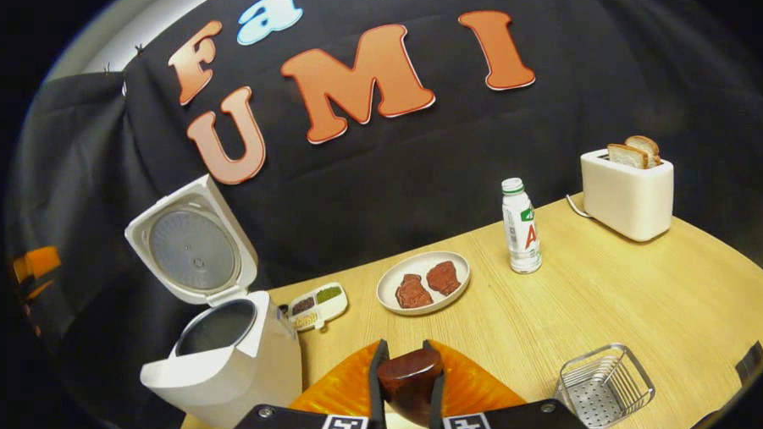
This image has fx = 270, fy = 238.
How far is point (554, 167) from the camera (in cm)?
71.1
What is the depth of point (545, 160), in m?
0.704
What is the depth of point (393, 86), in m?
0.632
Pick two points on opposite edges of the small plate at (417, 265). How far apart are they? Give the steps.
Physical size ≈ 19.2 cm
Edge pixels: (378, 297), (469, 270)
Apparent size = √((469 − 378)² + (297 − 270)²) = 95 px
